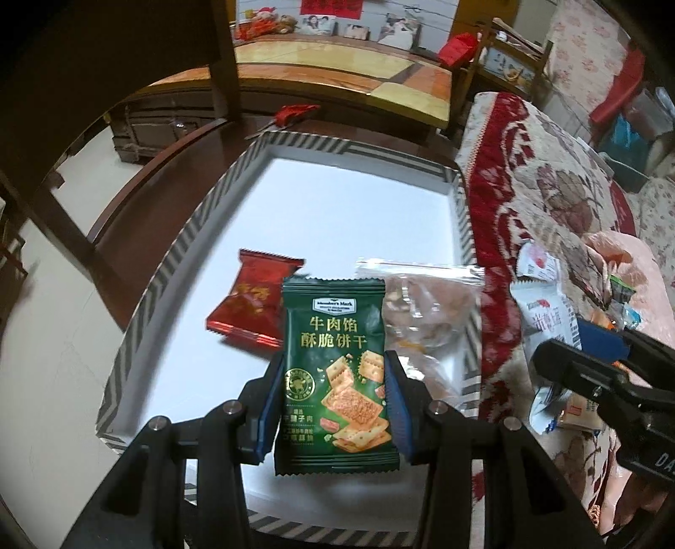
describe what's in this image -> A black gripper holds a snack packet over a white tray with a striped rim, with other packets in the tray, a floral cloth to the right and a wooden table behind.
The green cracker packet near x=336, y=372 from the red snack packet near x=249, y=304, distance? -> ~7.5 cm
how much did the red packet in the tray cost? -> Can't tell the price from the photo.
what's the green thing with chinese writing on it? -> a packet of crackers
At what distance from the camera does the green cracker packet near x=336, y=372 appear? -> ~10.9 cm
